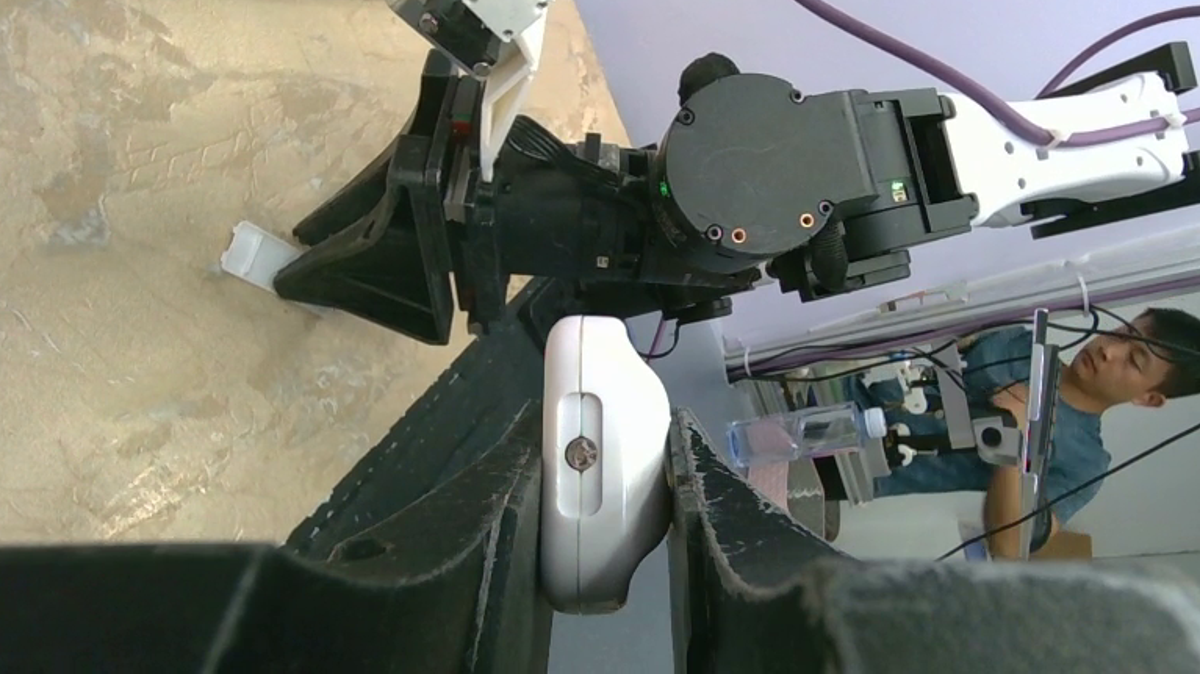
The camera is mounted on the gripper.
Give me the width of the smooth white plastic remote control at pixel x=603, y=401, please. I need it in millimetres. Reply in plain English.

To fit around the smooth white plastic remote control at pixel x=603, y=401, the fingers should spread 20 millimetres.

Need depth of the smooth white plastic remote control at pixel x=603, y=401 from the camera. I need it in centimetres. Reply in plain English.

Measured from the camera, the smooth white plastic remote control at pixel x=603, y=401 is 11.7 centimetres away.

